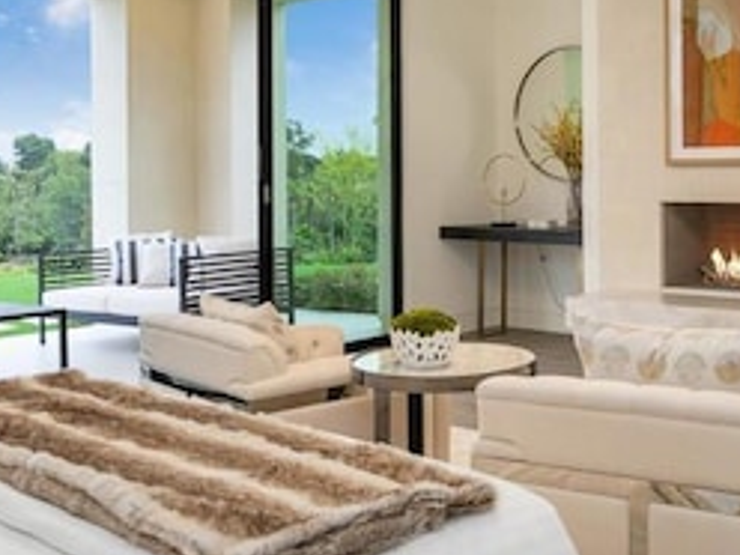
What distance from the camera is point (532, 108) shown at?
722 cm

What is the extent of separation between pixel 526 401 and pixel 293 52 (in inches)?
174

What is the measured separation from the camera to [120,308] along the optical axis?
6701 millimetres

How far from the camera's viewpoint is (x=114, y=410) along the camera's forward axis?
2.43m

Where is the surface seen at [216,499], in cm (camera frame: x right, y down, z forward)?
(-23, 36, 173)

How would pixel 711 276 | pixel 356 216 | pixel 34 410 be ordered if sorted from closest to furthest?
1. pixel 34 410
2. pixel 711 276
3. pixel 356 216

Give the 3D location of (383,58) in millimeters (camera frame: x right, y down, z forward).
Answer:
(111, -1522, 6771)

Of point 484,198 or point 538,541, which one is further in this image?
point 484,198

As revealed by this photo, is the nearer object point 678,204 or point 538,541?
point 538,541

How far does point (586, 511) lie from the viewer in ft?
7.28

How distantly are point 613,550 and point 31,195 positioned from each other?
5596 millimetres

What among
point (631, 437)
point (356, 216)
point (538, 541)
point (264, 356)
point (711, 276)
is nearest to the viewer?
point (538, 541)

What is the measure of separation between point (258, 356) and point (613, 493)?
1.71 metres

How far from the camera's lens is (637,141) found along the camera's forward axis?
5766 millimetres

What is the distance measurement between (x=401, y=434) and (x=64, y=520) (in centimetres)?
198

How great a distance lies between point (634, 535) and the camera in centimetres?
229

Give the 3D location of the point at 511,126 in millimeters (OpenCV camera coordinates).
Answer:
(1098, -1162, 7396)

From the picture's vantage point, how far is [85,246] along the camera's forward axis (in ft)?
23.6

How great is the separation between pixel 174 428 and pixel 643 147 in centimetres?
421

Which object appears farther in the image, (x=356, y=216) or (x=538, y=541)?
(x=356, y=216)

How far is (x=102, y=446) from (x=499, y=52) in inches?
232

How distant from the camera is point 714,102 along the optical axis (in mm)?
5345

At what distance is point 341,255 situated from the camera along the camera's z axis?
6.69m
